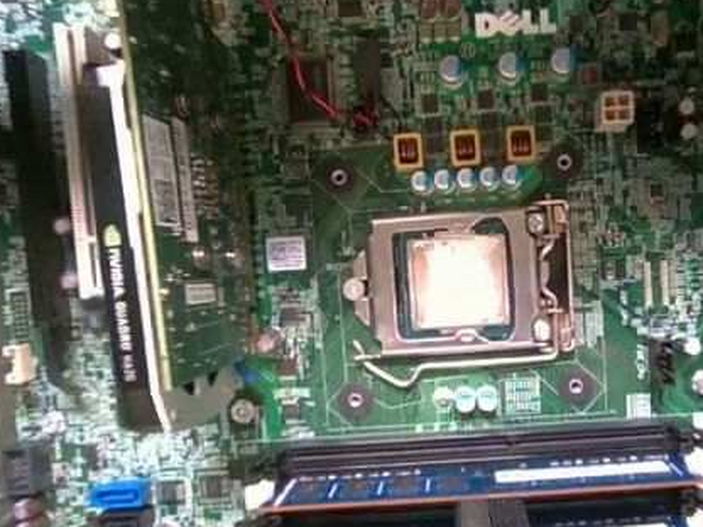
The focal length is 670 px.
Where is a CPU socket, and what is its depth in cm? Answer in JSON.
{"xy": [474, 287], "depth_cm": 22.1}
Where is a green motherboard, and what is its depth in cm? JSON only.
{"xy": [511, 171], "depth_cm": 21.6}
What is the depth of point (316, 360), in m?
0.23
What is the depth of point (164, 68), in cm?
16.8
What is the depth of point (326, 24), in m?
0.22
